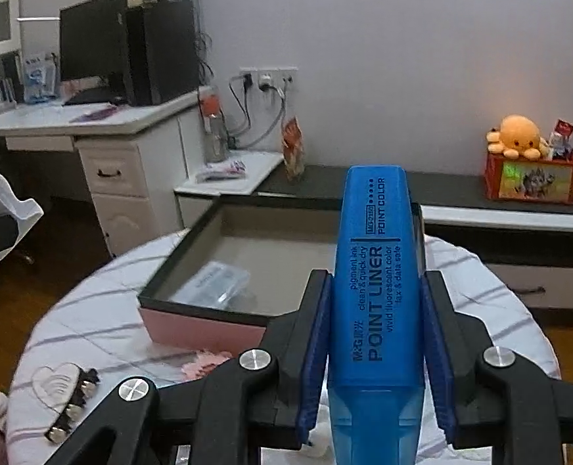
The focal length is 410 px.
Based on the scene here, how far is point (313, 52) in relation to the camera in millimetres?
1409

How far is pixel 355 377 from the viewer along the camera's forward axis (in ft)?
0.30

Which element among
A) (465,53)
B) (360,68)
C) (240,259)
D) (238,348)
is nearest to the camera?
(238,348)

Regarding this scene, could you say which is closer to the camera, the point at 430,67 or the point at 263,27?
the point at 430,67

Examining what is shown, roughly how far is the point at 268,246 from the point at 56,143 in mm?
1226

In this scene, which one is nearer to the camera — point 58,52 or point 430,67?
point 430,67

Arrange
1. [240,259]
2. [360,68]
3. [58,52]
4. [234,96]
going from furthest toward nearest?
[58,52] > [234,96] > [360,68] > [240,259]

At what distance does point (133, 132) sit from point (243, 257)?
0.89m

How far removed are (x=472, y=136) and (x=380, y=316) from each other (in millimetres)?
1470

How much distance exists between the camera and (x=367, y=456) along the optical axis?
9.1cm

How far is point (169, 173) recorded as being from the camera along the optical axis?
1.41 m

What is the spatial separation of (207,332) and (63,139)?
4.222ft

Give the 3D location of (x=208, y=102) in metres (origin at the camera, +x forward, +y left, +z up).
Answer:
(1.522, 0.320, 0.498)

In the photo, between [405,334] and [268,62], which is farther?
[268,62]

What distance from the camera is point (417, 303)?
0.335 feet

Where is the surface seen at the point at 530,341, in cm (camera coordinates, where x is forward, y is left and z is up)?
(34.3, -23.6, -11.7)

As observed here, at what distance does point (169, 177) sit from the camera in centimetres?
142.6

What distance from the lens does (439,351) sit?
78 millimetres

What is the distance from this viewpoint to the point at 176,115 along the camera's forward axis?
1.41m

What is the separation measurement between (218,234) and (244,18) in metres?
1.20

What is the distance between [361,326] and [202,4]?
1.69m

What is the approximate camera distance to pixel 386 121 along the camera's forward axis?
144.5 centimetres

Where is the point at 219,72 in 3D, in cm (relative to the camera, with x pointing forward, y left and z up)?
(157.5, 29.9, 64.5)
